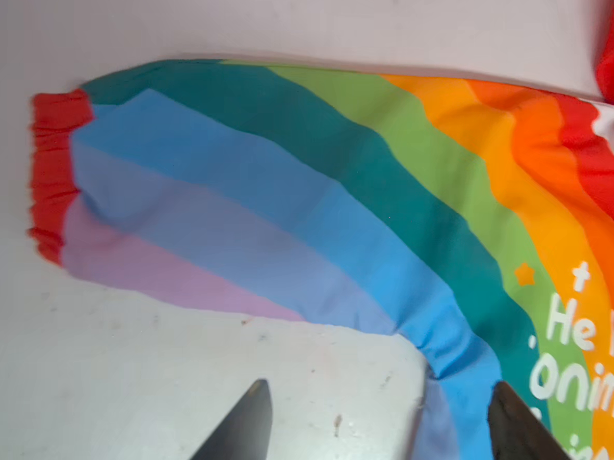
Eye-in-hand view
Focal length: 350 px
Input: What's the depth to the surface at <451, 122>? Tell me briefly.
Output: Close to 0.21 m.
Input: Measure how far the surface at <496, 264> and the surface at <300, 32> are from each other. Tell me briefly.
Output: 0.18 m or so.
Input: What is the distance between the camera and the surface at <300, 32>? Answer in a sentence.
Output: I'd say 0.21 m.
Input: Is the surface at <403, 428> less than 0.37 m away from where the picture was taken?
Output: yes
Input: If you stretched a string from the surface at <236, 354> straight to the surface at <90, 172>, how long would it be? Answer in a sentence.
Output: I get 0.11 m.
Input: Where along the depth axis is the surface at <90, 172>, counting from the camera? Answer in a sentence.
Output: That's 0.18 m.
